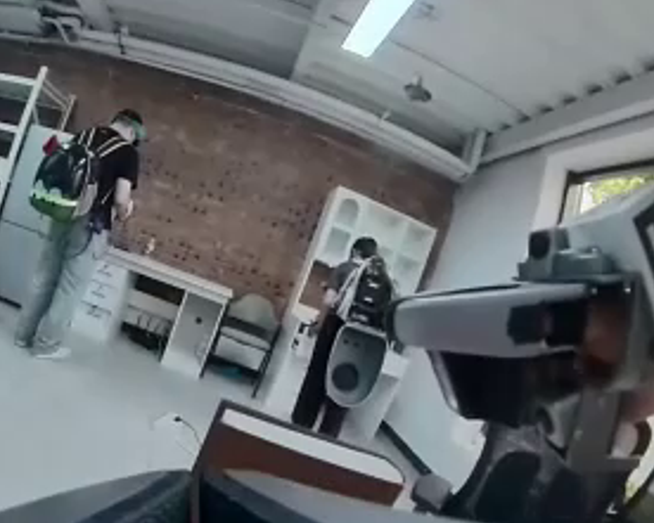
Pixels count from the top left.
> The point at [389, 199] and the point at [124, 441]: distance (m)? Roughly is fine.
3.17 metres
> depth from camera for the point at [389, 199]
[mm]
3720 millimetres
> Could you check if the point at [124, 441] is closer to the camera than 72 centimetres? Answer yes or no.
no
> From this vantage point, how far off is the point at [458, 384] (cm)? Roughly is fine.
22 centimetres
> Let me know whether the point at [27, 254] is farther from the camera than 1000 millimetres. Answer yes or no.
yes
